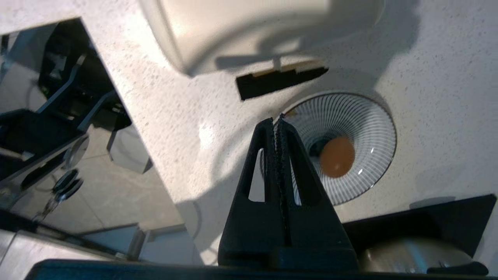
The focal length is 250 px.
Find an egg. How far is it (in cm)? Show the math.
Pixel: (337, 152)
Edges: (333, 138), (341, 176)
Size in pixels = √((341 - 333)² + (176 - 138)²) = 39 px
True size ≈ 4.8 cm
Distance from the camera = focal length × true size / size in pixels = 250 × 4.8 / 39 = 30.8 cm
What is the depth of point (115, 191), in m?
1.405
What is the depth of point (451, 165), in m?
0.397
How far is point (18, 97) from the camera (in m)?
0.913
